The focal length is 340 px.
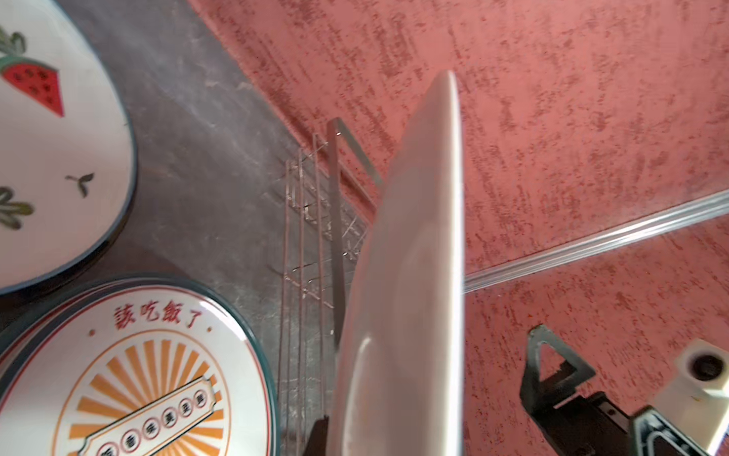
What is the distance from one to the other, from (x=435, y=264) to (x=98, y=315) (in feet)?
0.697

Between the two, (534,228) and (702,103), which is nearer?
(702,103)

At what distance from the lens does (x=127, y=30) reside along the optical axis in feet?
1.056

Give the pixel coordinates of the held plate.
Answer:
[404,361]

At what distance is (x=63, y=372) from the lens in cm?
16.7

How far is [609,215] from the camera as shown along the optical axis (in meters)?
0.823

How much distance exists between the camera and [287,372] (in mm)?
360

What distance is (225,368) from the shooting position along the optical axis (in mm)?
265

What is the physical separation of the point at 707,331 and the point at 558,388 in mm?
645

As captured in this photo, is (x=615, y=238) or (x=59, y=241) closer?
(x=59, y=241)

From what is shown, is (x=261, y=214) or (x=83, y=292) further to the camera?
(x=261, y=214)

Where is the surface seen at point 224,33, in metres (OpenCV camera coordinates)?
(-0.200, -0.257, 0.485)

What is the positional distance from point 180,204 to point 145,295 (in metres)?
0.114

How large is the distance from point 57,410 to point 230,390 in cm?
11.6

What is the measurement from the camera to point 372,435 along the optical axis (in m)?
0.061

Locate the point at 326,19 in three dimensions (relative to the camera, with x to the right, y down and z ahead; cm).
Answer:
(-5.4, -26.7, 47.8)

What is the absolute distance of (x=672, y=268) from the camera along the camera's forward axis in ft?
2.569

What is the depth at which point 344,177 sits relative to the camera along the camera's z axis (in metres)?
0.683
